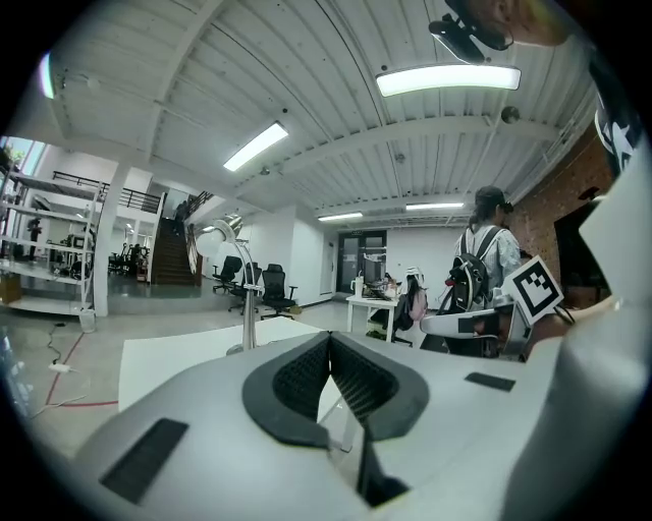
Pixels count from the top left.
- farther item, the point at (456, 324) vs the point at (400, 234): point at (400, 234)
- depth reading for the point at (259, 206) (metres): 3.9
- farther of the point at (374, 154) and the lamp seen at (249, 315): point at (374, 154)
